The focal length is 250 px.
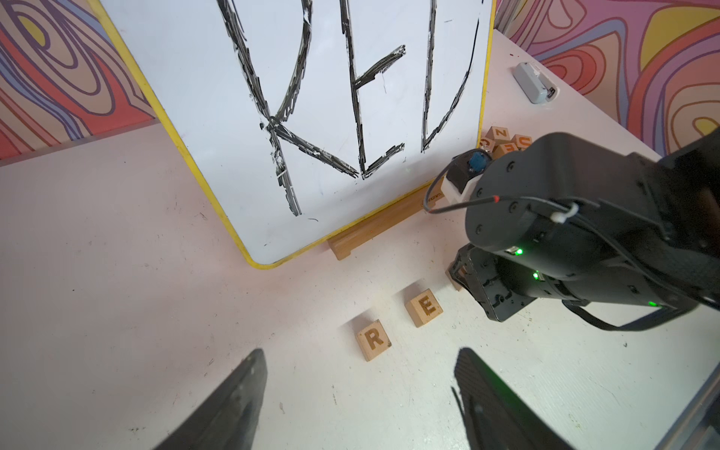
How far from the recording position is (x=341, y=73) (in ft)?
0.76

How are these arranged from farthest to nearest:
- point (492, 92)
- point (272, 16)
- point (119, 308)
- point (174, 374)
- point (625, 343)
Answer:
1. point (492, 92)
2. point (625, 343)
3. point (119, 308)
4. point (174, 374)
5. point (272, 16)

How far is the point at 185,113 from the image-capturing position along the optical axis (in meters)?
0.18

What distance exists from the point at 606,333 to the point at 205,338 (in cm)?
50.9

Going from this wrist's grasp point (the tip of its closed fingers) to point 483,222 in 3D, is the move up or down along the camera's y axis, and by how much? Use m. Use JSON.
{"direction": "up", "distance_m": 0.050}

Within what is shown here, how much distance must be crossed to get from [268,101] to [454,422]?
0.36 metres

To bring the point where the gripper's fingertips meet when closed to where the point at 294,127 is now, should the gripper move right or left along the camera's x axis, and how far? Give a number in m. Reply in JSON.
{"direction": "left", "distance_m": 0.061}

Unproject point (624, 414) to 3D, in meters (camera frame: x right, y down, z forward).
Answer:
(0.304, 0.209, 0.291)

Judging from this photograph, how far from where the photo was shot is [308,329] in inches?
12.15

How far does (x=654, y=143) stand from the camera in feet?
1.73

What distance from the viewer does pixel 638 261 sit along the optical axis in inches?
5.19

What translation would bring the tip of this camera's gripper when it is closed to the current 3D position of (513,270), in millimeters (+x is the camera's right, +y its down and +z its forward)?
(136, -10, 130)

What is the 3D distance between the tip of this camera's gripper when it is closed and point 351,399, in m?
0.23

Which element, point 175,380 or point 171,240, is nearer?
point 175,380

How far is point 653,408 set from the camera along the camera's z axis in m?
0.30

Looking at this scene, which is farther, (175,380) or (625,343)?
(625,343)

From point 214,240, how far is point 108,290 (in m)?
0.13

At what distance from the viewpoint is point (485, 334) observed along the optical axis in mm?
321

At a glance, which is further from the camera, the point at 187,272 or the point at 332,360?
the point at 187,272

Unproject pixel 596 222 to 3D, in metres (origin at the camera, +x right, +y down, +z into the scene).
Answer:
(0.117, 0.000, 0.125)

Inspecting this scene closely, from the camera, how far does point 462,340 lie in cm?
31.6

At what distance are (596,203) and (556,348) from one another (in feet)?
0.96

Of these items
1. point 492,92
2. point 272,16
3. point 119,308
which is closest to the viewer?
point 272,16

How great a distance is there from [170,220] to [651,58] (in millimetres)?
911

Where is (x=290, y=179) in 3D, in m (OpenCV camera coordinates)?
(-0.070, -0.039, 0.250)

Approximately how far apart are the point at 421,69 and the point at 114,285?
0.44 meters

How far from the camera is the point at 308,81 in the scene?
0.22 meters
